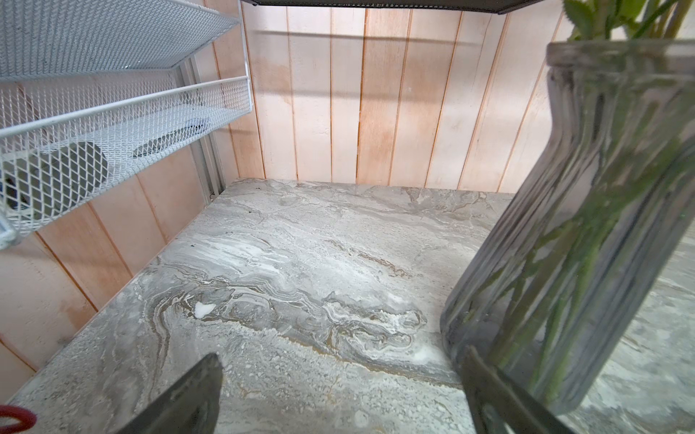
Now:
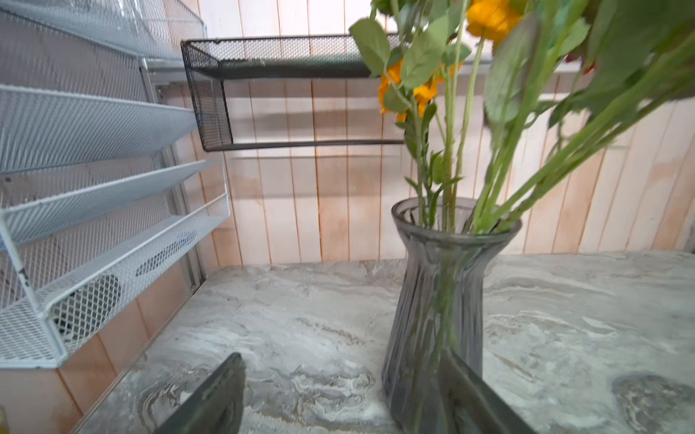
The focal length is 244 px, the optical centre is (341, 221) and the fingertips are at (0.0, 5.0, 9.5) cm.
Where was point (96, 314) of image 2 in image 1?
[69, 191]
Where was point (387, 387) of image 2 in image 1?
[454, 328]
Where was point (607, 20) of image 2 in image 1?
out of view
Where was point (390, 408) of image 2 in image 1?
[451, 355]
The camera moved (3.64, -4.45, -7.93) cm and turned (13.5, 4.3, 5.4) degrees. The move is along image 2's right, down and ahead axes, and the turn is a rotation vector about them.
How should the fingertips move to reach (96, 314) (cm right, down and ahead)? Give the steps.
In image 1: (69, 191)
Lens distortion: small
Without the rotation = (69, 191) rotated by (-13.5, -4.3, -5.4) degrees = (21, 278)
Disparity in x = 21 - 96 = -75 px
Pixels from centre = 21 - 341 = -320 px
Depth = (focal length * move right - pixels from centre * move ahead) / disparity = (244 * 3.64 - (-320) * (-7.93)) / (-75) = (888.16 - 2537.6) / (-75) = -1649.44 / (-75) = 22.0 cm
Right of the camera ≈ -22.3 cm
Down from the camera ≈ 7.9 cm
Offset = (right, down, depth) - fingertips = (-22.3, 7.9, 22.0) - (0.0, 5.0, 9.5) = (-22.3, 2.9, 12.5) cm
Between the fingers? no
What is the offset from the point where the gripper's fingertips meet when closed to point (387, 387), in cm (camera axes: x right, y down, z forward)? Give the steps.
In image 1: (454, 328)
Lens distortion: small
Without the rotation = (454, 328) rotated by (-13.5, -4.3, -5.4) degrees = (460, 388)
Disparity in x = 460 - 387 = 73 px
Pixels from centre = 460 - 341 = 119 px
Depth = (focal length * move right - pixels from centre * move ahead) / disparity = (244 * 3.64 - 119 * (-7.93)) / 73 = (888.16 - (-943.67)) / 73 = 1831.83 / 73 = 25.1 cm
Right of the camera ≈ 4.7 cm
Down from the camera ≈ 16.0 cm
Offset = (right, down, depth) - fingertips = (4.7, 16.0, 25.1) - (0.0, 5.0, 9.5) = (4.7, 11.0, 15.6) cm
Between the fingers? no
